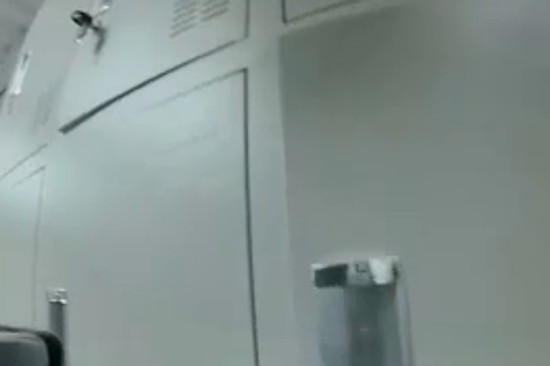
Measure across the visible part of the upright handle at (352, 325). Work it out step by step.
True span ≈ 4.4 cm
Opposite edges: (319, 329), (406, 319)
Span in pixels = √((406 − 319)² + (329 − 319)²) = 88 px
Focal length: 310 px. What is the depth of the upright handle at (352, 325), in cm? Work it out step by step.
Distance = focal length × true span ÷ span in pixels = 310 × 4.4 ÷ 88 = 15.5 cm
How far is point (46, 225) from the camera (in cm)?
26.9
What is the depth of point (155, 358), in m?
0.194
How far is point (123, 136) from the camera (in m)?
0.243
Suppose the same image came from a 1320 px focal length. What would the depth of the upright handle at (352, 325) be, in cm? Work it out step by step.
Distance = focal length × true span ÷ span in pixels = 1320 × 4.4 ÷ 88 = 66.0 cm
